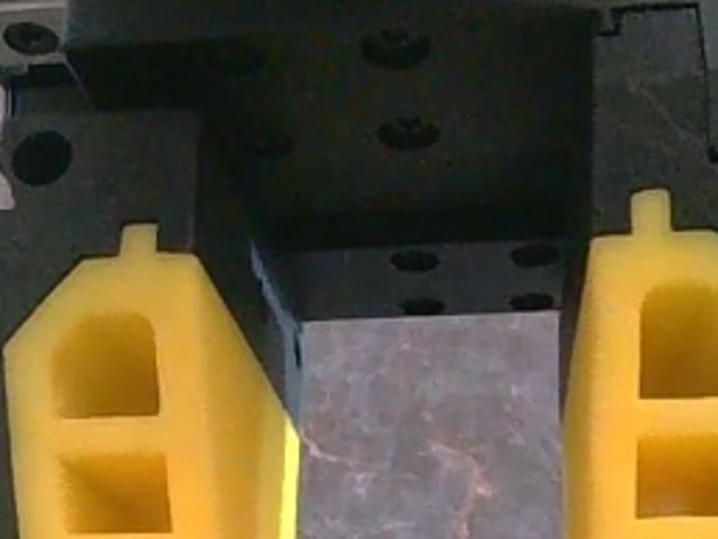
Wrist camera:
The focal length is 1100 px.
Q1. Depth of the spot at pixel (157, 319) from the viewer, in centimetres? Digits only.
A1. 10.6

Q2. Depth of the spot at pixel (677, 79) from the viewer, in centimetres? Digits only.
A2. 10.4

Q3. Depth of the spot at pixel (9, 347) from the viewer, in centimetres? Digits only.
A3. 10.7

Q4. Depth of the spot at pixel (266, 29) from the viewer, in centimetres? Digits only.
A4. 11.0

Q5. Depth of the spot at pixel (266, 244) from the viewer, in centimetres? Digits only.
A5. 14.3

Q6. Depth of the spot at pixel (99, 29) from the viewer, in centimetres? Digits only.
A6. 11.2

